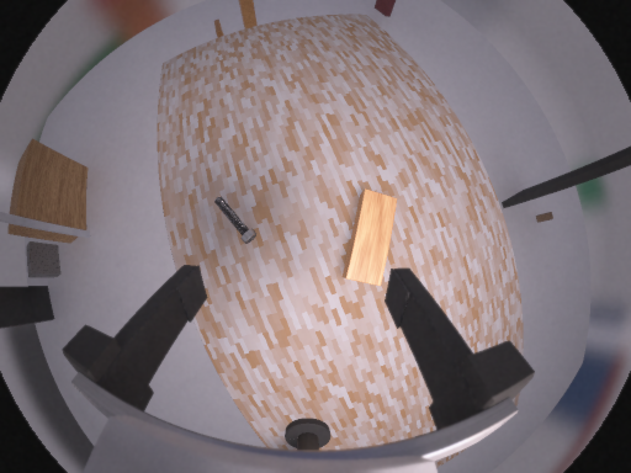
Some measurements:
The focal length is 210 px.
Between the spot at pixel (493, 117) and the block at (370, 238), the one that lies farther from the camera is the spot at pixel (493, 117).
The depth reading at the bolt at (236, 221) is 323 millimeters.
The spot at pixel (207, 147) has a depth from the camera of 355 millimeters.
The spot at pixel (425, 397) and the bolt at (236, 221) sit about 513 millimeters from each other.
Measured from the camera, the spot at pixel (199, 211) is 341 millimeters away.
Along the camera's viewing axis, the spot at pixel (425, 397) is 318 millimeters out.
